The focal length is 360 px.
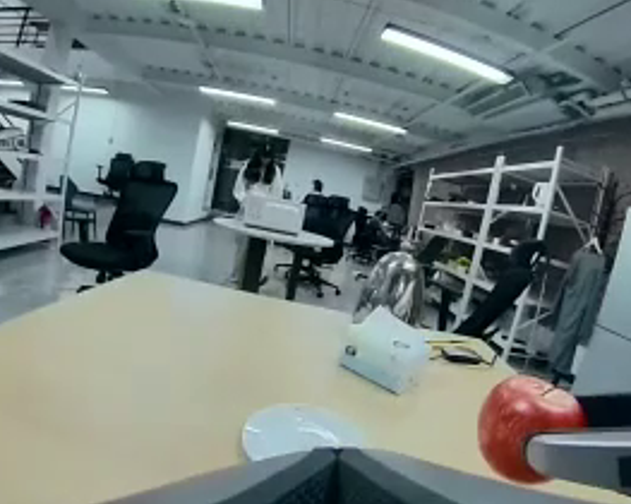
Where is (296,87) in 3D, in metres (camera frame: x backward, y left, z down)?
(-5.007, 0.284, -2.369)

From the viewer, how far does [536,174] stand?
3.178 meters

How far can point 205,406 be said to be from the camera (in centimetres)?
42.3

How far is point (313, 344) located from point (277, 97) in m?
5.027

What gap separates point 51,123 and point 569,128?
18.796 ft

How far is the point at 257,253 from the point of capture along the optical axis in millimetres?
2840

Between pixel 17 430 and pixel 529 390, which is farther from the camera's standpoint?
pixel 17 430

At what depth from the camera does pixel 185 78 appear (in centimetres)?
501.8

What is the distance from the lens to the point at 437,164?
5108 millimetres

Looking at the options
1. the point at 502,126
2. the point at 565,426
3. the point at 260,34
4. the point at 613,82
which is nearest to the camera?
the point at 565,426

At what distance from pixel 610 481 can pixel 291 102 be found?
214.95 inches

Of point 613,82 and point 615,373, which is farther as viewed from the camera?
point 613,82

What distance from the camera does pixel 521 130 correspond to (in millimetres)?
4093

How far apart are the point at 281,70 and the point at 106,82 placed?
2762 millimetres

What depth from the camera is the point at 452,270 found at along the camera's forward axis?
13.787ft

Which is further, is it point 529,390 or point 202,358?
point 202,358

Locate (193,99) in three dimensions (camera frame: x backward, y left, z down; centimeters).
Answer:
(-508.1, 181.2, -227.1)

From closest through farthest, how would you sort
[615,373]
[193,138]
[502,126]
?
[615,373] < [502,126] < [193,138]

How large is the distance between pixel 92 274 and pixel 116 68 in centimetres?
337.4

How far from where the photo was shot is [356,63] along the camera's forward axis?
13.712 feet

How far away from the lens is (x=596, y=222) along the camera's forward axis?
2688mm

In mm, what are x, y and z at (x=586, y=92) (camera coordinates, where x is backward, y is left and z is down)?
(-2723, -2465, -1516)

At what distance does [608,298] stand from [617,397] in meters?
2.494
